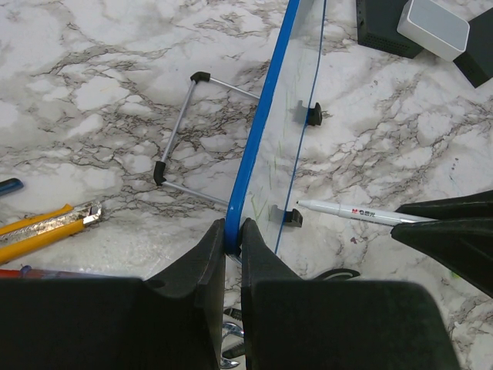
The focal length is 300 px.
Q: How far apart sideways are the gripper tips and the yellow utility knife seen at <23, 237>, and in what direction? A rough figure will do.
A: Left: 20 centimeters.
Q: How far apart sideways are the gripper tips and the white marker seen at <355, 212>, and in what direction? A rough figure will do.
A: Right: 8 centimeters.
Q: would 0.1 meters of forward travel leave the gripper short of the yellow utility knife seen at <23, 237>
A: No.
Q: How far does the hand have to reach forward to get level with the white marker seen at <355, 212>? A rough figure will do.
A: 4 centimeters.
